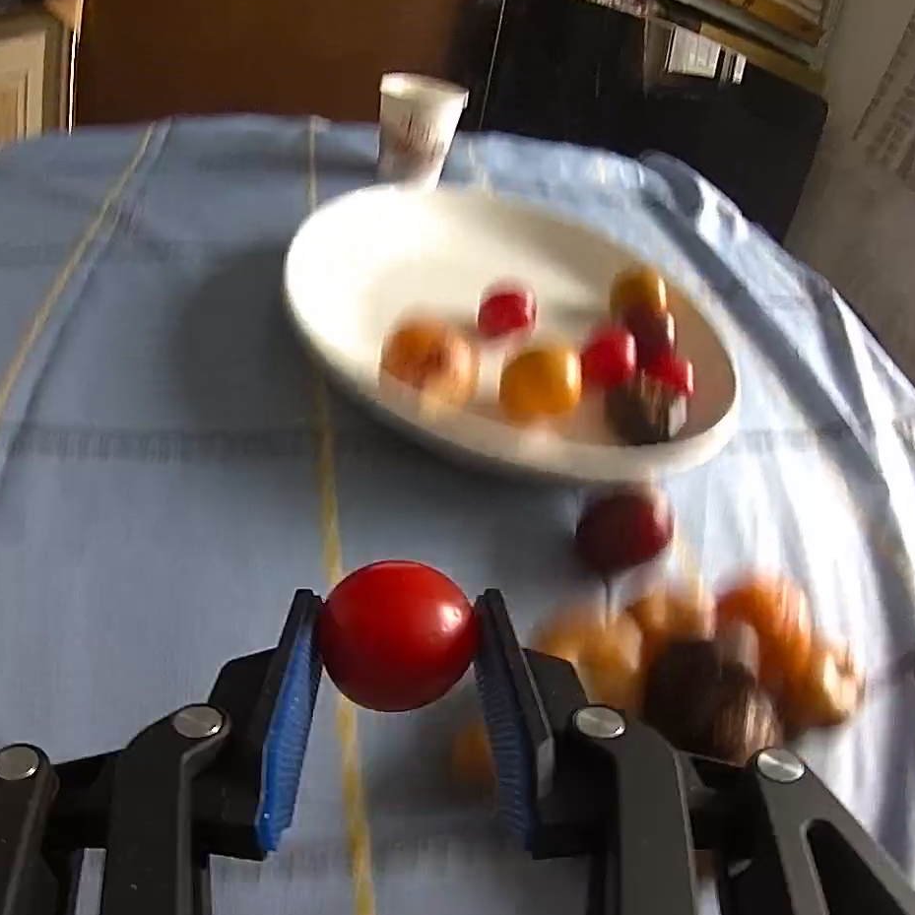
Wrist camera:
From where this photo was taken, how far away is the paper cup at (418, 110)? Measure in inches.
16.6 inches
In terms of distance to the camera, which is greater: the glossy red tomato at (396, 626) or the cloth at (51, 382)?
the cloth
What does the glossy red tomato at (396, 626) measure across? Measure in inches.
1.2 inches
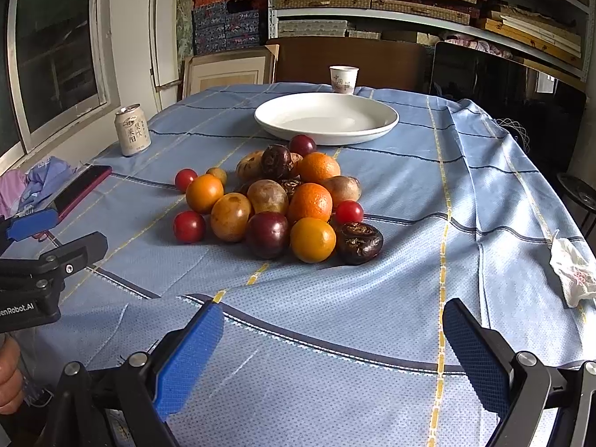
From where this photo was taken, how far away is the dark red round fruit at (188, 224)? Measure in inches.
8.9 inches
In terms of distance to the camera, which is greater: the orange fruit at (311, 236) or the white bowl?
the white bowl
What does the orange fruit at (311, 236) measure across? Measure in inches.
1.5 inches
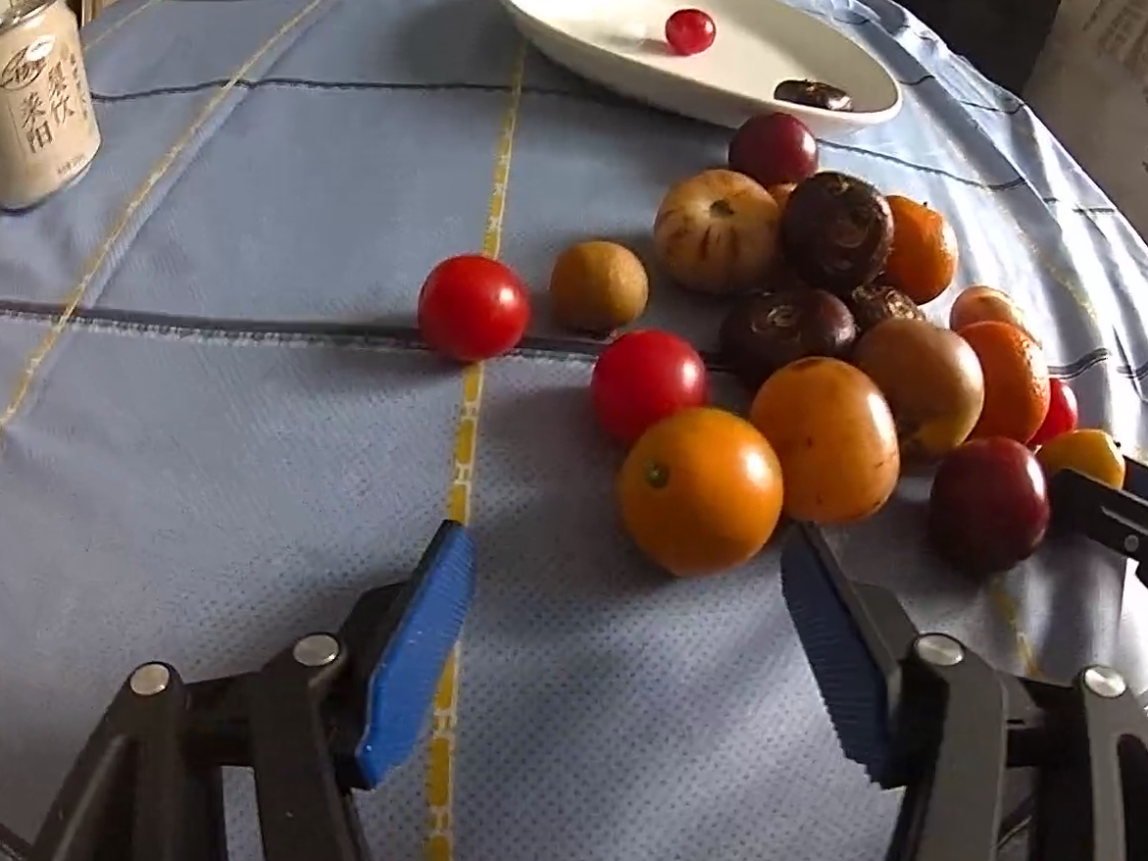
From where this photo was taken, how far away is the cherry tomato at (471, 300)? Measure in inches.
6.1 inches
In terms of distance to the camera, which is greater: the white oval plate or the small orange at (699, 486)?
the white oval plate
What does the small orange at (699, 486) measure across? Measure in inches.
1.4 inches
